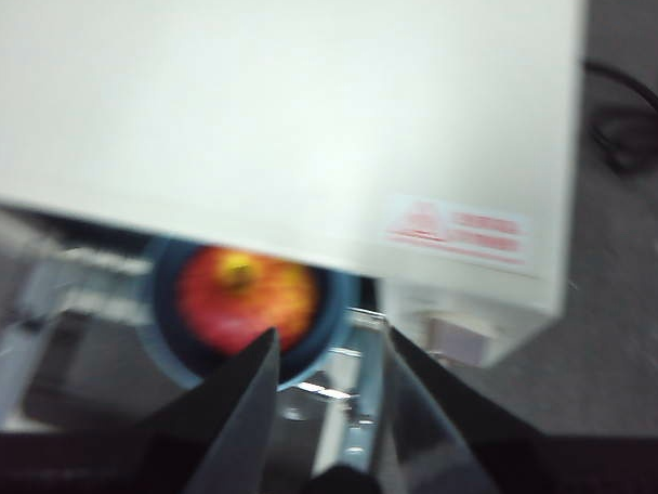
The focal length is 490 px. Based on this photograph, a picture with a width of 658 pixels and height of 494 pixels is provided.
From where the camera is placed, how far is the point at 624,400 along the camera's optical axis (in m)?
0.349

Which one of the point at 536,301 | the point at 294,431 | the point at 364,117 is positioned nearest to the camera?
the point at 536,301

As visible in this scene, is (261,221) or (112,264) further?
(112,264)

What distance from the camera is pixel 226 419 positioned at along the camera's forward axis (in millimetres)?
83

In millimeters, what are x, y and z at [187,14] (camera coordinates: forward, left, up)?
(237, 68, 112)

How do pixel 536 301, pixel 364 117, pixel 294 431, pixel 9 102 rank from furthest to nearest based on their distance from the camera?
pixel 294 431
pixel 9 102
pixel 364 117
pixel 536 301

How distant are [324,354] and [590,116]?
332 mm

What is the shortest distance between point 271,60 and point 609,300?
0.311 metres

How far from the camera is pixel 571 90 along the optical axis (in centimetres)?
20.3

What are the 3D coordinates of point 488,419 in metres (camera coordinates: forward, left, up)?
(0.084, -0.028, -0.030)

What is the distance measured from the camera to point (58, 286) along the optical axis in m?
0.381

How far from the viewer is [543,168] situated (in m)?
0.192

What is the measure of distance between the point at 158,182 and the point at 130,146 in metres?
0.023

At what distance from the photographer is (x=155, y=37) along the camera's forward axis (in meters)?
0.234

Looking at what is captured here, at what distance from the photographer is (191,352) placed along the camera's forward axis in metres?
0.261

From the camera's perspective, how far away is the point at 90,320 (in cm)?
41.4

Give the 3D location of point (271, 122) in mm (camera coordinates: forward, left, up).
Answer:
(211, 25, 54)

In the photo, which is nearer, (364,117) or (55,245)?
(364,117)

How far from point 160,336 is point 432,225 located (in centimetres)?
16.1

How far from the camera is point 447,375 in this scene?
0.332ft

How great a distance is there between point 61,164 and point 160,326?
0.098 meters

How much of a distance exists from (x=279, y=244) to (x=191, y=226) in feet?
0.125

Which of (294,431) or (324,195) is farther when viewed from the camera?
(294,431)
